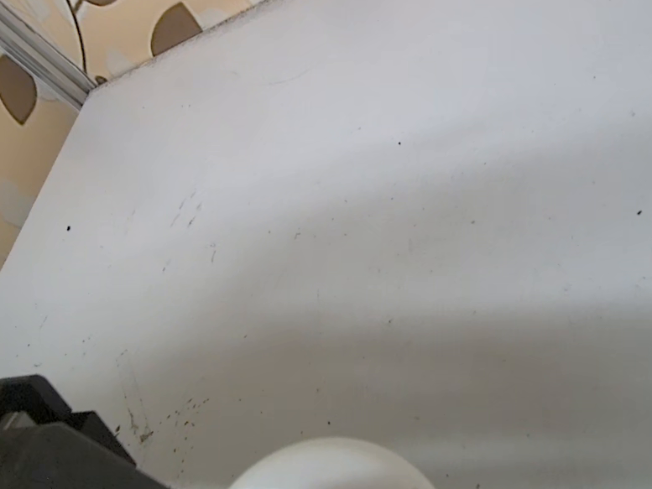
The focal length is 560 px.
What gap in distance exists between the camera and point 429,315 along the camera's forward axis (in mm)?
301

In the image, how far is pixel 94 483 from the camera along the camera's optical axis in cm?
13.1

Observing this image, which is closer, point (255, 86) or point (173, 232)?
point (173, 232)

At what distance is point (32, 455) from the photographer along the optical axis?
0.14 metres

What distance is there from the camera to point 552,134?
311 millimetres

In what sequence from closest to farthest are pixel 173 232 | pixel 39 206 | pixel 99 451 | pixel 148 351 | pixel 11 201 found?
pixel 99 451 → pixel 148 351 → pixel 173 232 → pixel 39 206 → pixel 11 201

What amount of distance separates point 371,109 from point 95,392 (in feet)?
0.95

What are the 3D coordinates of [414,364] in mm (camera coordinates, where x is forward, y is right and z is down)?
(292, 46, 58)

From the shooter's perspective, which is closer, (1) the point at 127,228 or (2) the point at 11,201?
(1) the point at 127,228

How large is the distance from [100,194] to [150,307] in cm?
21.0

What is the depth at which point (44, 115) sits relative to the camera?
803mm

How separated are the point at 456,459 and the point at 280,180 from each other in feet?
0.80

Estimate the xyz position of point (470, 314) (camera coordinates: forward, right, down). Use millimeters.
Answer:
(286, 74, 33)

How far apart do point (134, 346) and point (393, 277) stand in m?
0.22

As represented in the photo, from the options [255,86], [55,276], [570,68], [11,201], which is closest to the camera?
[570,68]

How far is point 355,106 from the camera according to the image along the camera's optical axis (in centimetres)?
42.9

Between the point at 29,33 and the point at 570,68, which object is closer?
the point at 570,68

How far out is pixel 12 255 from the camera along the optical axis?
66.0cm

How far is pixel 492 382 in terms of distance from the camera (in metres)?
0.26

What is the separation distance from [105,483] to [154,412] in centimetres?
27.3

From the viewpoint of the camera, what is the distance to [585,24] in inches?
13.27

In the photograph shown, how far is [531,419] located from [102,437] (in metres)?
0.17

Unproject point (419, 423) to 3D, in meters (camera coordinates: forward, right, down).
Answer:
(0.274, 0.046, 0.081)
